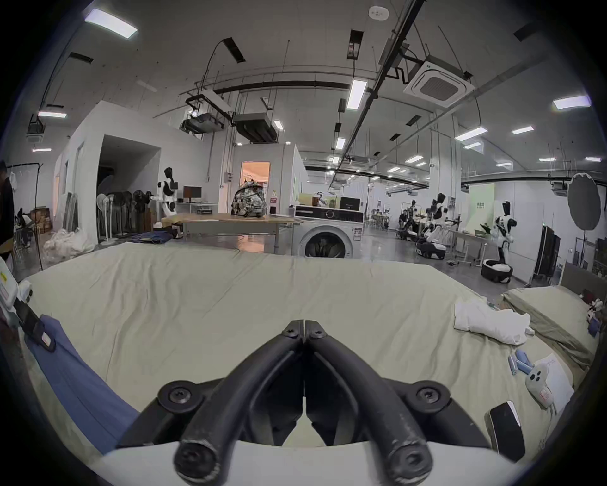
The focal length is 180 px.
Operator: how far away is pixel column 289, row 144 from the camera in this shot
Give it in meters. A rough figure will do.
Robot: Maybe 5.97m.
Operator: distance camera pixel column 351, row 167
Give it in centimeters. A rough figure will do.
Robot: 758cm from the camera.
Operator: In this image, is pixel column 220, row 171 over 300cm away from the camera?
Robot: Yes.
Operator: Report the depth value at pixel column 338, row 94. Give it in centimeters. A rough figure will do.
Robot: I'd estimate 495cm.
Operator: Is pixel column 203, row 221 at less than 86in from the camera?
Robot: Yes.
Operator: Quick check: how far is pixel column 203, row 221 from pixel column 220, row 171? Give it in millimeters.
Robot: Approximately 5600mm.
